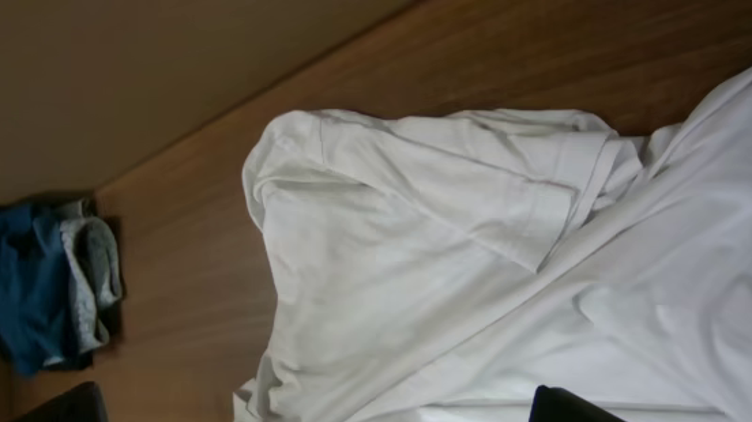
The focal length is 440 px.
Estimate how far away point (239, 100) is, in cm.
47.5
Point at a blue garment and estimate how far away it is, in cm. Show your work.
Location: (15, 266)
Endpoints: (7, 209), (27, 374)
Apparent span = √((27 − 7)² + (374 − 209)²) = 166 px
Physical span ≈ 25.6 cm
Depth = focal length × physical span ÷ apparent span = 440 × 25.6 ÷ 166 = 67.9 cm
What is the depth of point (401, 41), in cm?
36.8
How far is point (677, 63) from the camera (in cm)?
25.7
